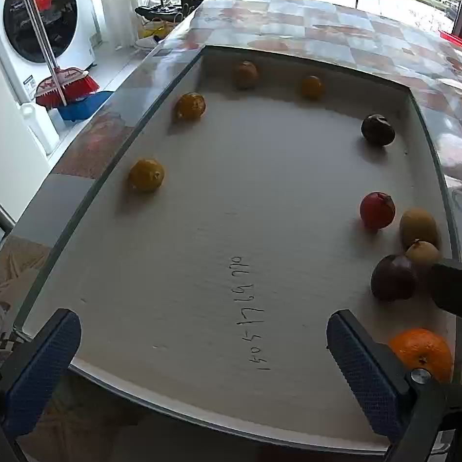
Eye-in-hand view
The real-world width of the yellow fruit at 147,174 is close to 2.3 cm.
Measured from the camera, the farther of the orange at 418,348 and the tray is the tray.
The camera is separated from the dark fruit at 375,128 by 20.2 cm.
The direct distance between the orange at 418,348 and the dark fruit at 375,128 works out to 17.1 cm.
